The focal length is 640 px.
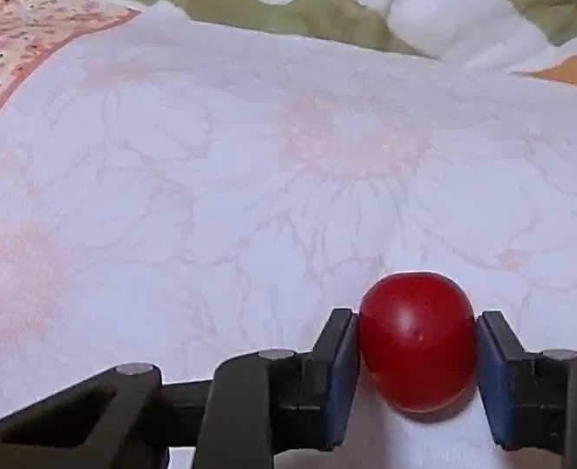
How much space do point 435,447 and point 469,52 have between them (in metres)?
0.365

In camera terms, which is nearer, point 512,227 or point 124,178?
point 512,227

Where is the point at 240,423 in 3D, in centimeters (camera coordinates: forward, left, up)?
(8.3, 0.7, -2.5)

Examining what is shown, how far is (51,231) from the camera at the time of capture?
0.215 m

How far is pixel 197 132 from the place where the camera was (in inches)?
8.89

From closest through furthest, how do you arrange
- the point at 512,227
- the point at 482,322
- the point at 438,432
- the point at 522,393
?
the point at 522,393
the point at 482,322
the point at 438,432
the point at 512,227

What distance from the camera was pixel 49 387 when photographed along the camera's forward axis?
7.35 inches

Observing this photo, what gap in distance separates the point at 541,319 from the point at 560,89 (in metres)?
0.112

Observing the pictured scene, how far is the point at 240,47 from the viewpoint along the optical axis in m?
0.272

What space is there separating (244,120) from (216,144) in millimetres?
13

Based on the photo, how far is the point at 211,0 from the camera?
0.540m

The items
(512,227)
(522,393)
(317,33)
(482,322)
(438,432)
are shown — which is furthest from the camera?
(317,33)

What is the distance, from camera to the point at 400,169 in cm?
20.4

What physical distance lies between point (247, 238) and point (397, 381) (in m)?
0.075

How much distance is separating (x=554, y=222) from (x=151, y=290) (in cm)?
12.5

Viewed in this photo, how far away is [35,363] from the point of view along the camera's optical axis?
19.1cm

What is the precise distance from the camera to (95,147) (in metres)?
0.231

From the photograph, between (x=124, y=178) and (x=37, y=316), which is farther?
(x=124, y=178)

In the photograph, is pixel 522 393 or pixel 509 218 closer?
pixel 522 393

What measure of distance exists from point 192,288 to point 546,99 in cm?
14.5

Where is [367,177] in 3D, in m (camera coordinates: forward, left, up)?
(0.205, -0.025, 0.018)

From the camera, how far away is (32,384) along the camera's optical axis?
0.188 m

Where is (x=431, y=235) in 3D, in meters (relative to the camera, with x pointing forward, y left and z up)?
(0.190, -0.042, 0.000)
